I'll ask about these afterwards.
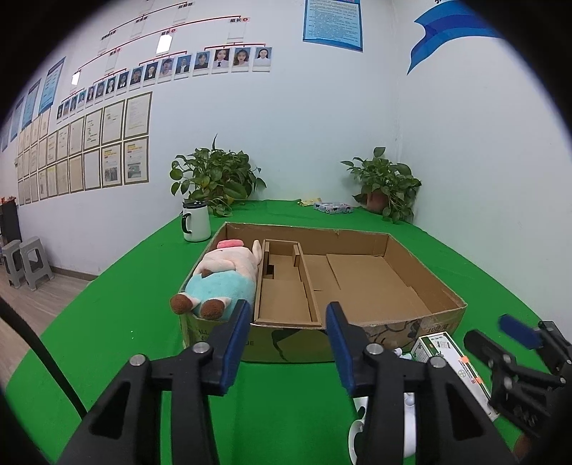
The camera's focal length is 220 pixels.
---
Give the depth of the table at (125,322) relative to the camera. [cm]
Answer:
28.1cm
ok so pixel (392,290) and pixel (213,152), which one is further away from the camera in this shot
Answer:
pixel (213,152)
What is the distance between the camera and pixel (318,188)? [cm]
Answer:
130.6cm
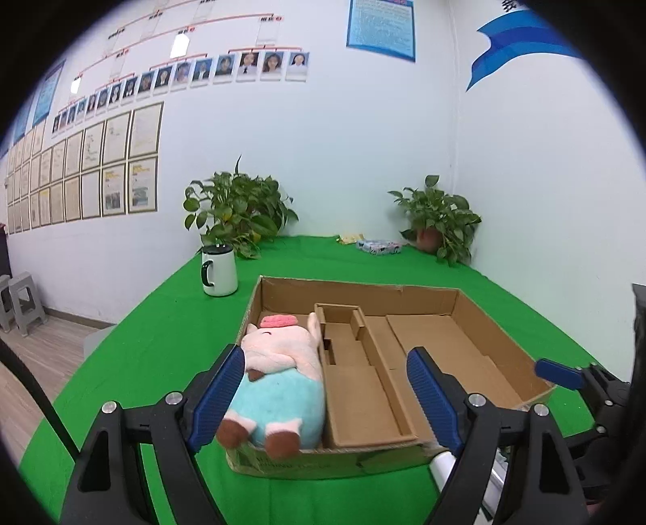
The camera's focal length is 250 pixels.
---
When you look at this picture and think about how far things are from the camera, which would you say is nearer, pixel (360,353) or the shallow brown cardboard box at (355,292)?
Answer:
pixel (360,353)
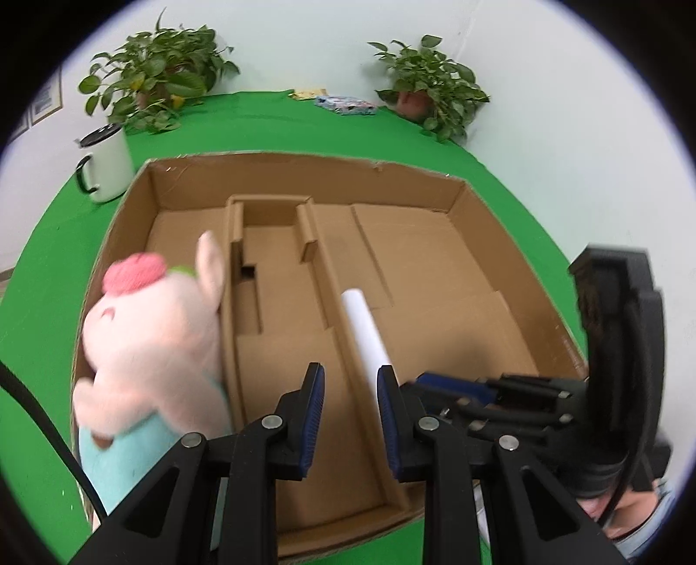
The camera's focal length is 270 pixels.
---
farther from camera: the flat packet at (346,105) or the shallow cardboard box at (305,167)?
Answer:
the flat packet
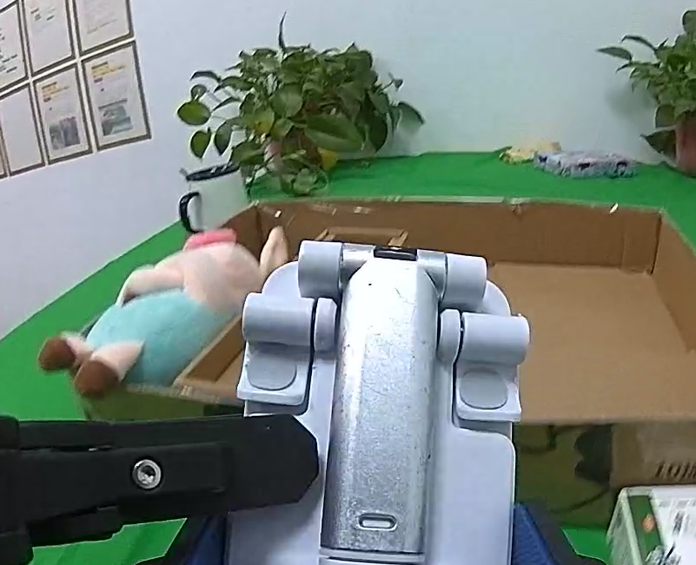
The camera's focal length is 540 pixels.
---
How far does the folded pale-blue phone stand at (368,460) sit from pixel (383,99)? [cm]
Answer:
117.7cm
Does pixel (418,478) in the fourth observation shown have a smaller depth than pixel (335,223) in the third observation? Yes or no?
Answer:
yes
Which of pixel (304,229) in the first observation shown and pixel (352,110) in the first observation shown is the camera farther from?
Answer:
pixel (352,110) in the first observation shown
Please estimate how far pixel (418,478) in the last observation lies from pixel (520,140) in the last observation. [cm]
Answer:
127.4cm
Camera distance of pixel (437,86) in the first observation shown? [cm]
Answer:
68.2cm
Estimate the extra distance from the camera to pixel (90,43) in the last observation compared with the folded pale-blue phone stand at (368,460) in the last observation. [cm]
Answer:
134.8cm
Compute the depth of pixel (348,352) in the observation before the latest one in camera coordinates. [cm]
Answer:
16.9cm
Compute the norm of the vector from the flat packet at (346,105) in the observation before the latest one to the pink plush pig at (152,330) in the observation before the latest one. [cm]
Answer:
84.9cm
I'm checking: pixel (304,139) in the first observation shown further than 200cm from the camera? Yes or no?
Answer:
no
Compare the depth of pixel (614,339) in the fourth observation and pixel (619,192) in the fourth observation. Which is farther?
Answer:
pixel (619,192) in the fourth observation
